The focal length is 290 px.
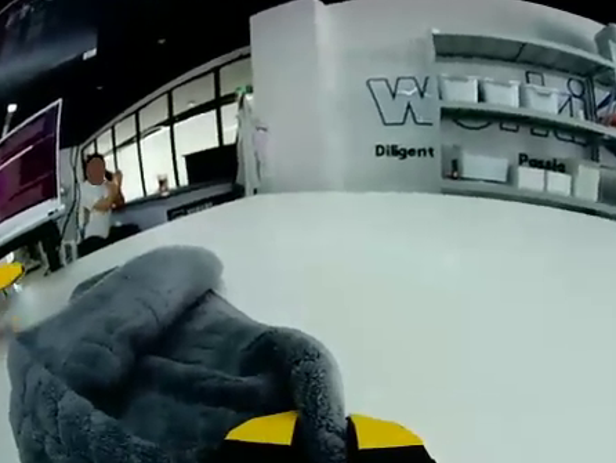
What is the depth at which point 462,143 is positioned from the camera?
7.159 feet

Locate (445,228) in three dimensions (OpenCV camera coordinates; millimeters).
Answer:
(239, -11, 474)

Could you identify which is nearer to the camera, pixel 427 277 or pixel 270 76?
pixel 427 277

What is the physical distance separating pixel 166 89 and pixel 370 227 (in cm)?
484.4

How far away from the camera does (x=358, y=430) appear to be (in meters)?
0.081

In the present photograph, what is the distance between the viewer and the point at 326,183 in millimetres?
2602

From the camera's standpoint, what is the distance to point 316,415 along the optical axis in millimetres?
88

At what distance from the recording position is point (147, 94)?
13.511ft

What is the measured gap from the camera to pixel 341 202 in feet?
2.583

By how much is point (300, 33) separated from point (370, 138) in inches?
48.60

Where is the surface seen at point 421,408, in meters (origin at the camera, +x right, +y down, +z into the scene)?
(0.063, 0.095, 0.130)

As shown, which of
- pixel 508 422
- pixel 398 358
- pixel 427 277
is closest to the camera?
pixel 508 422

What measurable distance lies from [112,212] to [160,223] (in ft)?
1.957

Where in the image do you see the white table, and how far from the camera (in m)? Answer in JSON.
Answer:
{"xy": [481, 310], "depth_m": 0.217}

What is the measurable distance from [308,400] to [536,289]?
0.282 meters

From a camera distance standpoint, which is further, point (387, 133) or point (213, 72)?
point (213, 72)

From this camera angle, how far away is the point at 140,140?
455.1cm

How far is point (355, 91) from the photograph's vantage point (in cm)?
247.2

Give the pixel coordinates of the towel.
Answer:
[156,365]

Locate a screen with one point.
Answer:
(21, 173)
